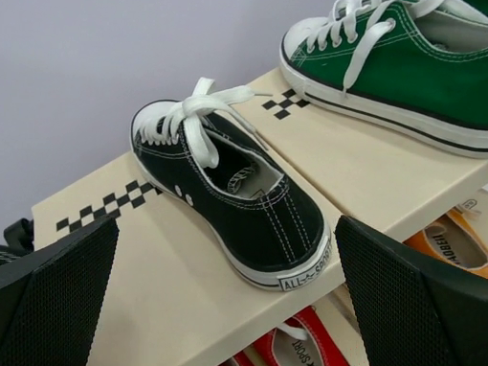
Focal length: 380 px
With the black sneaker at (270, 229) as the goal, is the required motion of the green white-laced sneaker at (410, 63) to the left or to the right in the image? left
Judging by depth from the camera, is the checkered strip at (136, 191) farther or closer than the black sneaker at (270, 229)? farther
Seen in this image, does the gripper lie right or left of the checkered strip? right
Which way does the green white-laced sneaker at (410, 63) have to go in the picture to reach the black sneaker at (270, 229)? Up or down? down
